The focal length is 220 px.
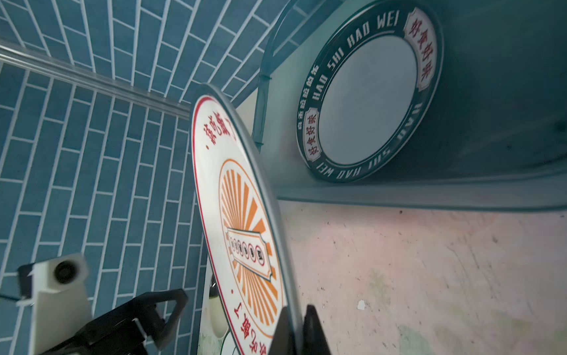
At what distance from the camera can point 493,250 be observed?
15.9 centimetres

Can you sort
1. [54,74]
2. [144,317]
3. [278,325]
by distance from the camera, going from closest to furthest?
[278,325], [144,317], [54,74]

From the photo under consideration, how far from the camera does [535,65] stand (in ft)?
0.52

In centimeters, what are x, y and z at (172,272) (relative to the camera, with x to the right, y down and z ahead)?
(-33.9, 27.2, 68.6)

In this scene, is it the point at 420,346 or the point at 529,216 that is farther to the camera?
the point at 420,346

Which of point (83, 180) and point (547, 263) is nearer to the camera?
point (547, 263)

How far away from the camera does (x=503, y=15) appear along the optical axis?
0.585 ft

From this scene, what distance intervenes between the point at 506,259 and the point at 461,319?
0.06m

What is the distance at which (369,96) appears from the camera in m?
0.23

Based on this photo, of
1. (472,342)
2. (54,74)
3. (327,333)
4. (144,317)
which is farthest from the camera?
(54,74)

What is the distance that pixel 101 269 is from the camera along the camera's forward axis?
60.0 cm

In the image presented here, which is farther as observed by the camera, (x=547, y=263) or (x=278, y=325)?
(x=547, y=263)

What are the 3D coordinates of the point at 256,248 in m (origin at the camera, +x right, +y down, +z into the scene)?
(-0.017, 0.042, 0.142)

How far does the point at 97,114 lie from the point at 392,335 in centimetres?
81.2

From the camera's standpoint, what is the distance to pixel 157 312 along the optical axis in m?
0.26

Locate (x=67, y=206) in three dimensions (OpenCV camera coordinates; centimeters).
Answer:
(-54.4, 6.9, 58.3)

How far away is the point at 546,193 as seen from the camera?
0.14m

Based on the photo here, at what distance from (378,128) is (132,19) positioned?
0.51 m

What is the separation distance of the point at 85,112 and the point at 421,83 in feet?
2.58

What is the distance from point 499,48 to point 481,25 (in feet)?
0.10

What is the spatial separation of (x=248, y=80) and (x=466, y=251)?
57.5 cm

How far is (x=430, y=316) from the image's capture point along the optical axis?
18.5 centimetres

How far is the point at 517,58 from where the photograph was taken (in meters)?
0.17
